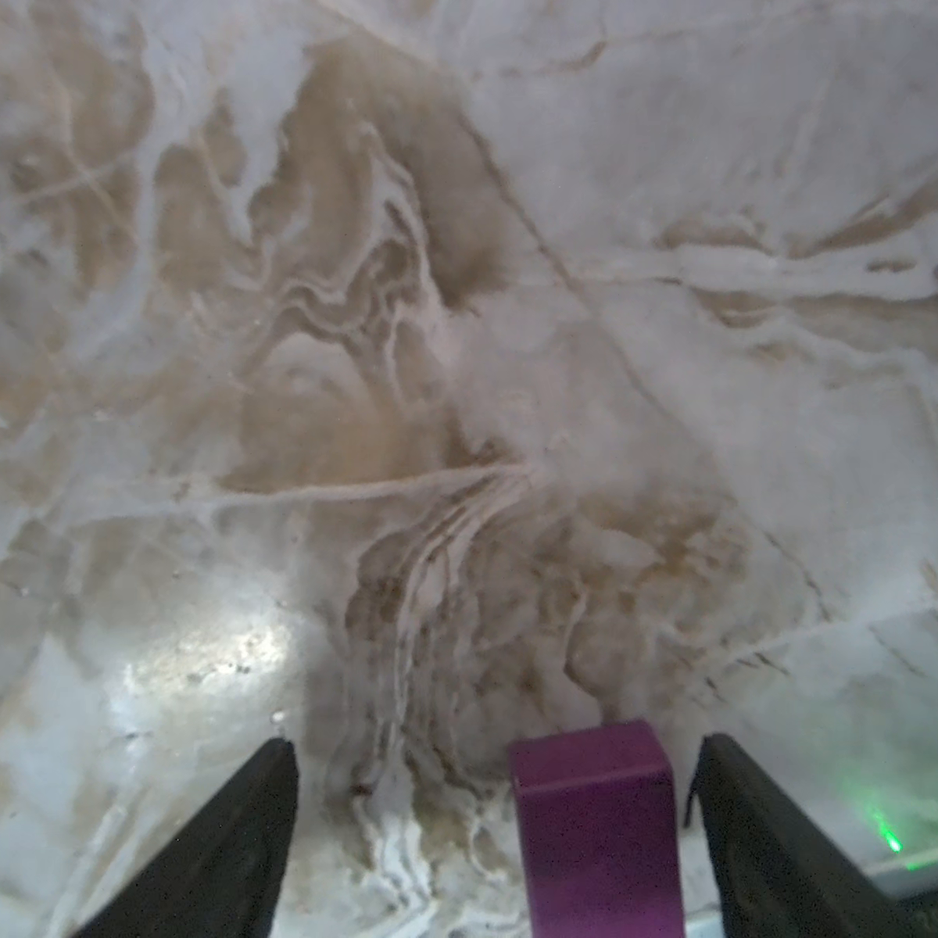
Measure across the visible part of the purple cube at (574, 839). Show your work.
Real span ≈ 2.8 cm
Edge pixels: (521, 846), (675, 827)
Apparent span = √((675 - 521)² + (846 - 827)²) = 155 px
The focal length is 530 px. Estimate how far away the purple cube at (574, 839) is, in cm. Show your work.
Depth = focal length × real span / apparent span = 530 × 2.8 / 155 = 9.6 cm
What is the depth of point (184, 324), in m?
0.09
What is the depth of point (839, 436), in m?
0.10
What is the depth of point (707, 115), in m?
0.09
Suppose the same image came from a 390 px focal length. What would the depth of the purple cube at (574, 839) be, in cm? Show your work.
Depth = focal length × real span / apparent span = 390 × 2.8 / 155 = 7.0 cm
